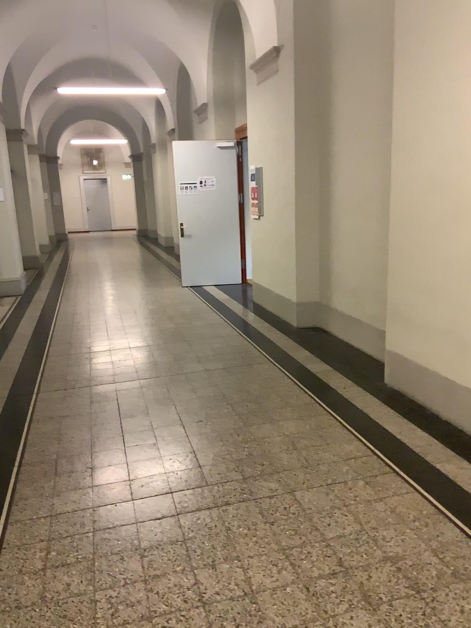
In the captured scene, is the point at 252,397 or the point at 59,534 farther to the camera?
the point at 252,397

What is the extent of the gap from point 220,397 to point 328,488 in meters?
1.41

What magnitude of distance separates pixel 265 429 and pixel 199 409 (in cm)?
57

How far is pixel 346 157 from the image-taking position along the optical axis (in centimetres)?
492

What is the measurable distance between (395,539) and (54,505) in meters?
1.67

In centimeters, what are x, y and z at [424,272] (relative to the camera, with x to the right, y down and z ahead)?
(129, -24, 353)

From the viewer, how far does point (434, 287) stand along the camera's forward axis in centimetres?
344

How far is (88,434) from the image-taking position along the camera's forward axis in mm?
3426

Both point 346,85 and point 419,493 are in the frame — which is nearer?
point 419,493

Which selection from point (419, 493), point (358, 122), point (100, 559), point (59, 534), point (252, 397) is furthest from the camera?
point (358, 122)

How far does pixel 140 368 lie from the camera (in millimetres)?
4680

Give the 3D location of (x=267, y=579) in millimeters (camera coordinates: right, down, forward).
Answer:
(134, 1105, 2113)

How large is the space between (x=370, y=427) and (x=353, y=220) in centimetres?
225

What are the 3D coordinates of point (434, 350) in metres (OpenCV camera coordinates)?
(1.35, 0.30, 3.51)

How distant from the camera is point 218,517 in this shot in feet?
8.24

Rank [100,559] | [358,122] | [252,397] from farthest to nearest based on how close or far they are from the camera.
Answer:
[358,122]
[252,397]
[100,559]

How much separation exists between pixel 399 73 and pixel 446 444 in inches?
97.8

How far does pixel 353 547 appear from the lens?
7.45 ft

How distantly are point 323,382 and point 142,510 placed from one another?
79.8 inches

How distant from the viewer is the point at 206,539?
2357mm

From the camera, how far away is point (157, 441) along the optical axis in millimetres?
3299

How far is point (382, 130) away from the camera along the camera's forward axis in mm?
4359
